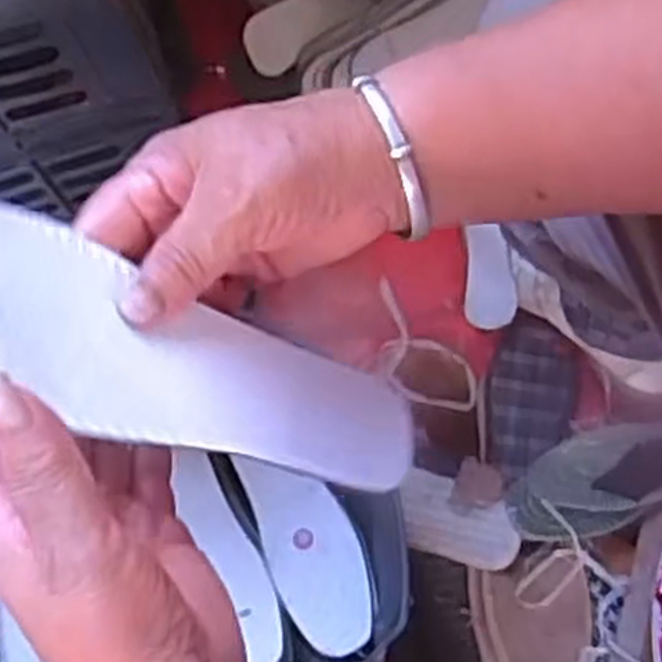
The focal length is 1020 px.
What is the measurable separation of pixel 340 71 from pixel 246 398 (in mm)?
582

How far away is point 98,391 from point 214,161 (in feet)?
0.29

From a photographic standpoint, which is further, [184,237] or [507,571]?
[507,571]

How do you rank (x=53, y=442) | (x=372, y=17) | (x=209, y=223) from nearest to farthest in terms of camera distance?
(x=53, y=442)
(x=209, y=223)
(x=372, y=17)

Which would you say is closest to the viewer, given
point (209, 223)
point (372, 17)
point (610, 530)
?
point (209, 223)

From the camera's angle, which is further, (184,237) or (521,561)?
(521,561)

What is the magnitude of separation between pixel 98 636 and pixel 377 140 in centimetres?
19.0

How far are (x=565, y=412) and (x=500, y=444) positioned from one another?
6.3 centimetres

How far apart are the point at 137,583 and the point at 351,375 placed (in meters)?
0.14

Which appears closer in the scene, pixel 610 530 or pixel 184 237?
pixel 184 237

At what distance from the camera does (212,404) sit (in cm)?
37.0

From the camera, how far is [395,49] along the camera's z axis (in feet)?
2.96

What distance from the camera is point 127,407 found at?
352mm

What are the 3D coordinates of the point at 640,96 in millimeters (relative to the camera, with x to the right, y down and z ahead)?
(112, -85, 363)

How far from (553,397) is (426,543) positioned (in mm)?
163

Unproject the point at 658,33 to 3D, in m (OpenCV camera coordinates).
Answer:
(0.119, -0.108, 0.365)

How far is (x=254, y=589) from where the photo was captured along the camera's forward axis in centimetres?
77.2

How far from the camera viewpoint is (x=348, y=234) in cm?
39.0

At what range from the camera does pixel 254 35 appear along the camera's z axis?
2.943ft

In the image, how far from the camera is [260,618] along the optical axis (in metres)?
0.76

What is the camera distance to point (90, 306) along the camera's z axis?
1.183 ft

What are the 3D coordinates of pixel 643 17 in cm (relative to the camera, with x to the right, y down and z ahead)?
(11.5, -11.6, 37.1)

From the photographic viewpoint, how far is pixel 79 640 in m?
0.31
